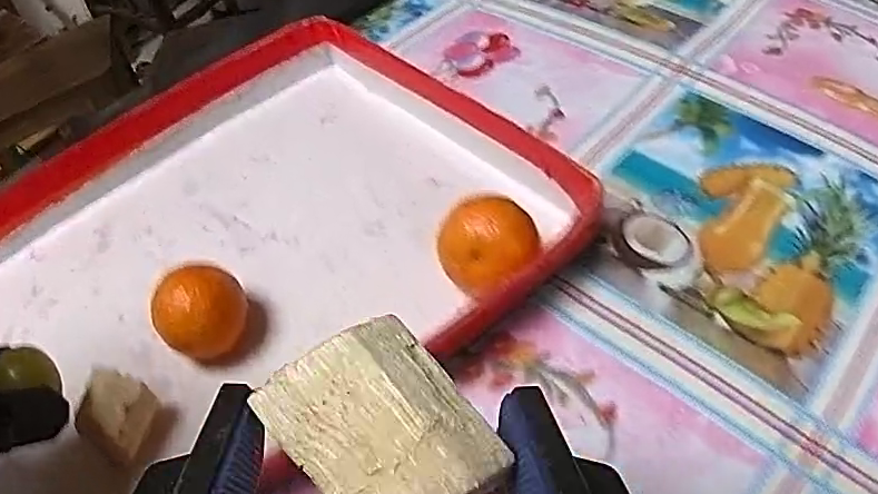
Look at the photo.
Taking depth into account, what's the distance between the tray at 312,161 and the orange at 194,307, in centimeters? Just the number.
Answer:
11.2
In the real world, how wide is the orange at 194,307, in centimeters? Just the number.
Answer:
3.7
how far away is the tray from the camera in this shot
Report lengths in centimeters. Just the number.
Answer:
32.2
